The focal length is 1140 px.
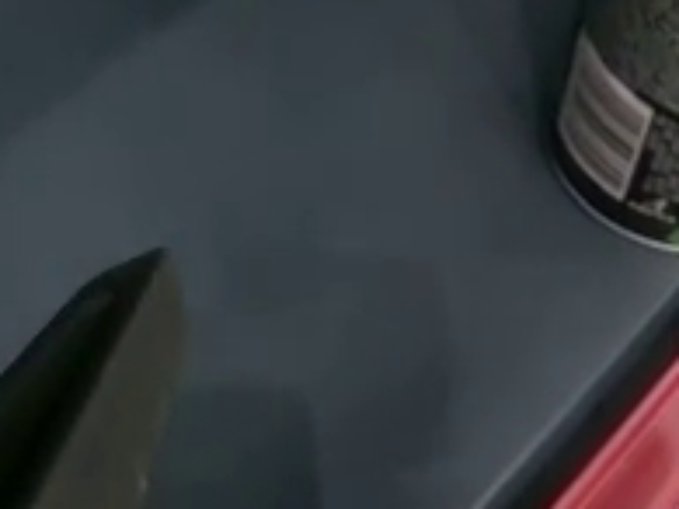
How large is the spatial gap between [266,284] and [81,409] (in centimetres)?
15.0

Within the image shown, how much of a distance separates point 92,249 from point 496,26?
11.1 cm

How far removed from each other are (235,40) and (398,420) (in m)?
0.107

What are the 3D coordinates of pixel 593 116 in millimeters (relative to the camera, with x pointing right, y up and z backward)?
(53, 29, -234)

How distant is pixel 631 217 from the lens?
0.247m

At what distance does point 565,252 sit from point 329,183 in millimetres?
56

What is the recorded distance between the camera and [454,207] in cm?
26.1

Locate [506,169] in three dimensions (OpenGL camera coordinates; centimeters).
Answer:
(4.0, 2.0, -26.6)

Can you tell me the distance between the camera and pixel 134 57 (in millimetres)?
288

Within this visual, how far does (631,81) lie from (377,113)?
0.076 m

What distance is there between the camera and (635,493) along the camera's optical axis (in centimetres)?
24.2

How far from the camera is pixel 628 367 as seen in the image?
24.0cm

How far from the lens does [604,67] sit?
0.221m

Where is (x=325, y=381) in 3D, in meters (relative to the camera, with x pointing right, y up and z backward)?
(-0.002, -0.027, -0.241)

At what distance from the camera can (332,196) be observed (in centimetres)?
26.5

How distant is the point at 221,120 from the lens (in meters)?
0.277

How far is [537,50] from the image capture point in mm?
283
